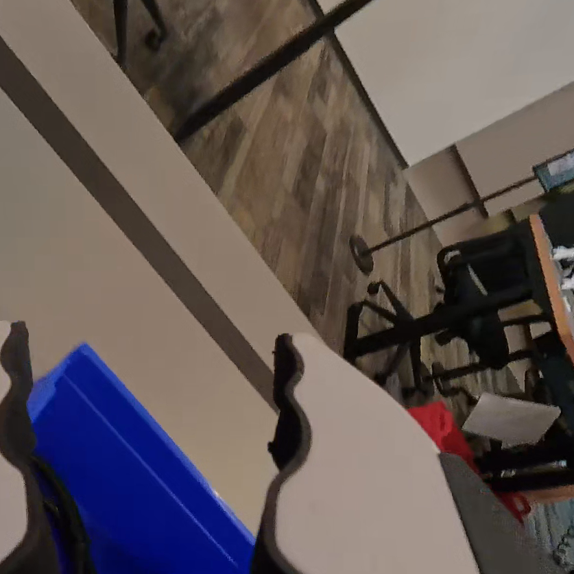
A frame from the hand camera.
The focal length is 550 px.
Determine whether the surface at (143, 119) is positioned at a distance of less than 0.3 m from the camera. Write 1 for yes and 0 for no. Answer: 0
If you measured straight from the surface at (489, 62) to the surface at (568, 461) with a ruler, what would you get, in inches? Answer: 112.5 in
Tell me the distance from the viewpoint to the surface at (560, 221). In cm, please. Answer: 289.1 cm
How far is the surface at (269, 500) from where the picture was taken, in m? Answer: 0.078 m
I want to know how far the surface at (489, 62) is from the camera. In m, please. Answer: 4.585 m
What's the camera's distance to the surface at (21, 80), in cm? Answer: 46.9 cm
